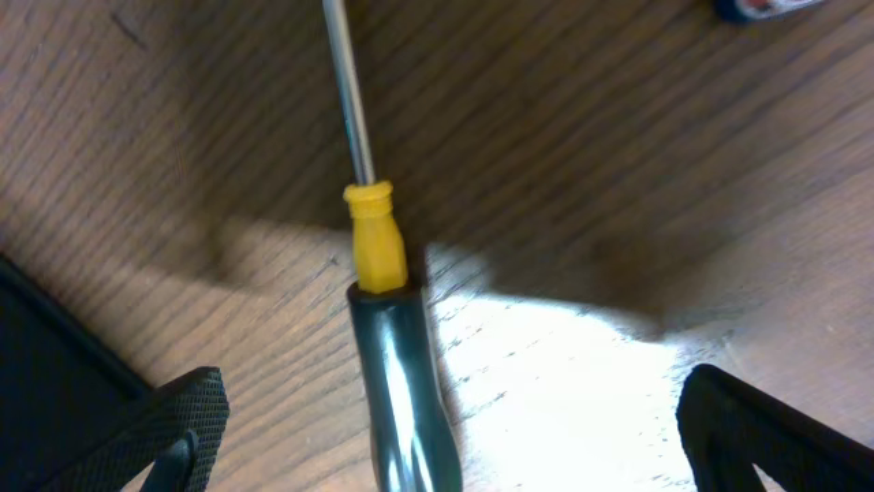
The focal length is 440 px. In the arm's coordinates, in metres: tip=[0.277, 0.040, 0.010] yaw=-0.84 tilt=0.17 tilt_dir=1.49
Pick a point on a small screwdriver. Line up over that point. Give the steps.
Small screwdriver: pixel (417, 465)
Going straight down, the gripper lands at: (439, 371)
Error right in the picture ≈ -0.004 m
Error up in the picture ≈ -0.023 m
Picture right, in the arm's axes = (cos(yaw), sin(yaw)) = (cos(-0.84), sin(-0.84)) = (0.667, -0.745)
Picture up, in the arm's axes = (-sin(yaw), cos(yaw)) = (0.745, 0.667)
Move = error right * picture right + error up * picture up = -0.004 * (0.667, -0.745) + (-0.023) * (0.745, 0.667) = (-0.020, -0.012) m
New position = tip + move = (0.277, 0.040) + (-0.020, -0.012) = (0.257, 0.028) m
Length of the move = sqrt((-0.020)^2 + (-0.012)^2) = 0.023 m
Lined up before moving (within 0.02 m)? 0.023 >= 0.02, so no
